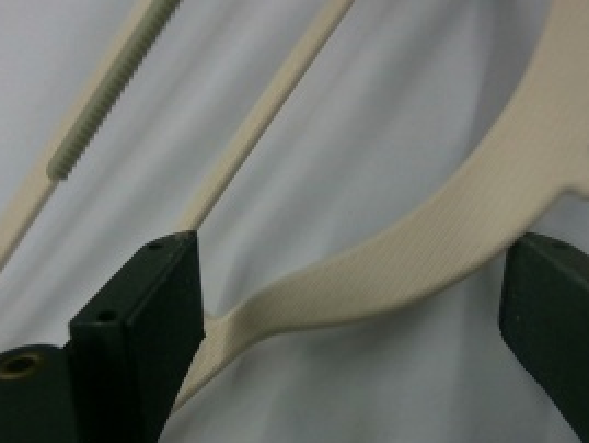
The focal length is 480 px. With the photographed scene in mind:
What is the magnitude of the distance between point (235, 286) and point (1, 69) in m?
0.195

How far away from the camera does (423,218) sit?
0.113 m

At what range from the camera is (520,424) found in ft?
0.317

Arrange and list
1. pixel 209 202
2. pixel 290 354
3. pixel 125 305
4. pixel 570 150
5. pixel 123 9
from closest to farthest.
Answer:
1. pixel 125 305
2. pixel 570 150
3. pixel 290 354
4. pixel 209 202
5. pixel 123 9

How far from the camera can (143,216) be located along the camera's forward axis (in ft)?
0.540

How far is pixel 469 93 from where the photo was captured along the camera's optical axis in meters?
0.130

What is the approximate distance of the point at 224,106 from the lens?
169mm

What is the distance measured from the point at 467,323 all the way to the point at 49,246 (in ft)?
0.489

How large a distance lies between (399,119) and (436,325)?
0.060 metres

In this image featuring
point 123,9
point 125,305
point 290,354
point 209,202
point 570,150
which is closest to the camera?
point 125,305

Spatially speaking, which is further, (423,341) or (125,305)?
(423,341)

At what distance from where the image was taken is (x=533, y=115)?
0.110m

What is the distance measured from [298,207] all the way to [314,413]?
0.185ft

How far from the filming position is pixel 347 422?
11.2 centimetres

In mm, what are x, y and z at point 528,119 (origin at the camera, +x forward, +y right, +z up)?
(110, 56, 24)

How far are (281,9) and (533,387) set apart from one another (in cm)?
14.7

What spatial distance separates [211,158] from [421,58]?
0.075 metres

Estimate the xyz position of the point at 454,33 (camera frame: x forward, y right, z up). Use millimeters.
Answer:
(139, 48, 56)

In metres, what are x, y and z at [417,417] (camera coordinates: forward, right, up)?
(0.105, 0.028, -0.044)

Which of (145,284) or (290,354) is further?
(290,354)

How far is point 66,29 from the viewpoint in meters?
0.234

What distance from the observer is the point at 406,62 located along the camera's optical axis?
0.143m
